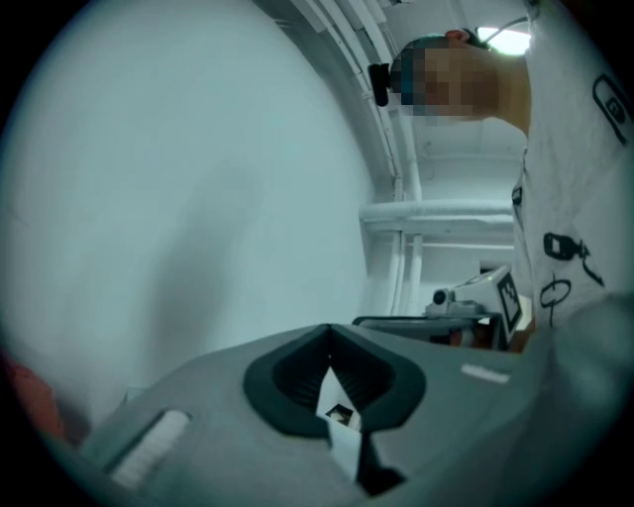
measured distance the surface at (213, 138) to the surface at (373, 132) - 1880 millimeters
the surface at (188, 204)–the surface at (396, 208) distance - 1342 millimeters
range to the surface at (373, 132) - 1501 millimeters
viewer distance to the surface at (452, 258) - 1248 millimeters
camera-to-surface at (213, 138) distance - 351 millimeters
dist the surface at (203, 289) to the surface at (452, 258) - 1894 millimeters
